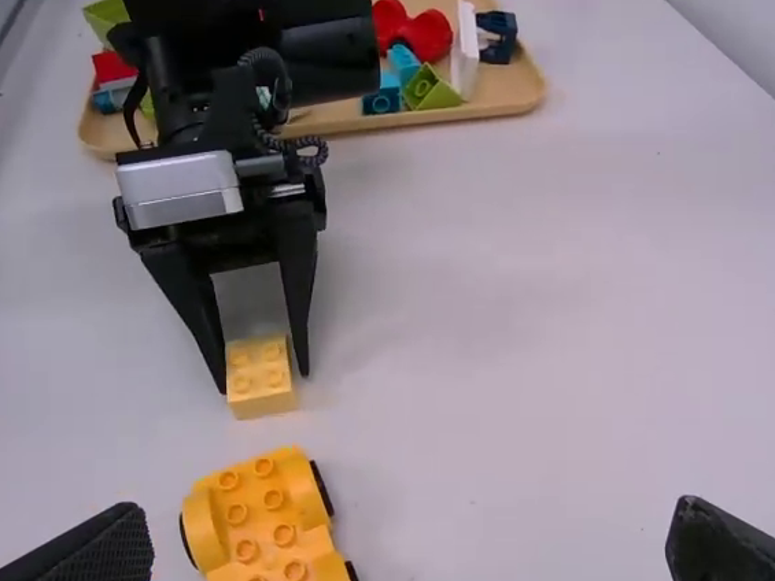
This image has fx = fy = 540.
- How far must the jaws travel forward to reach the level of the paler yellow studded block located at (259, 389)?
- 15.7 cm.
- You're trying to reach the paler yellow studded block located at (259, 389). Move left or right?
- Going by the photo, left.
